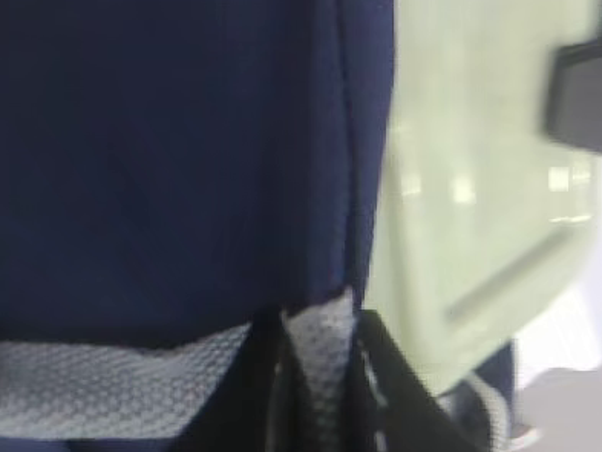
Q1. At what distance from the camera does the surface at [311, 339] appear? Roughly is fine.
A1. That's 10 centimetres.

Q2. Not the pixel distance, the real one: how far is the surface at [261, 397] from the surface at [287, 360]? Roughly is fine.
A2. The distance is about 1 centimetre.

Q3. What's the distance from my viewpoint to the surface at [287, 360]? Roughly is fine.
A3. The camera is 10 centimetres from the surface at [287, 360].

